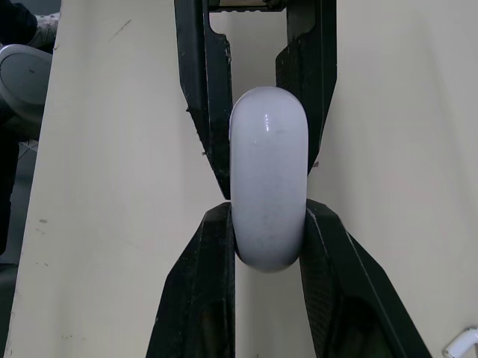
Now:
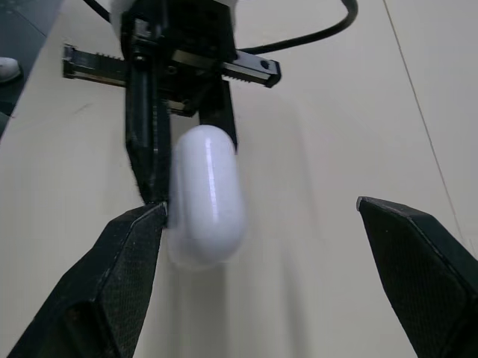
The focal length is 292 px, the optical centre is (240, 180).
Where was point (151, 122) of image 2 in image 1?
moved
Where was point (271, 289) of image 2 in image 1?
[366, 214]
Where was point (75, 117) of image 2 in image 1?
[118, 39]
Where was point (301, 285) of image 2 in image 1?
[405, 208]
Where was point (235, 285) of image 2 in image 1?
hidden
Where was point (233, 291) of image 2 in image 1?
hidden
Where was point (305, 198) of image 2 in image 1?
[405, 99]
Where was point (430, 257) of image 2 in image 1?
on the gripper
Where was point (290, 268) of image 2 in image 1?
[389, 189]
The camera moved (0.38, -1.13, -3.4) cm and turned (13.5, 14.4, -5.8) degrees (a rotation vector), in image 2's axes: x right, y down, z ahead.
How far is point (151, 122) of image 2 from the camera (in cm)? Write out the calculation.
Match in image 1: it moved, so can't triangulate
Estimated depth ≈ 11.9 cm
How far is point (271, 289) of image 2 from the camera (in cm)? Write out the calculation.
Match in image 1: (366, 214)
Lens distortion: small
Without the rotation = (366, 214) rotated by (-13.5, -14.4, 5.8) degrees = (283, 291)
Shift in x = 283 - 271 = 12 px
Pixels from centre = 283 - 240 = 43 px
Depth = (focal length · move right - pixels from centre · move ahead) / shift = (292 · 0.38 - 43 · (-3.4)) / 12 = (110.96 - (-146.2)) / 12 = 257.16 / 12 = 21.4 cm
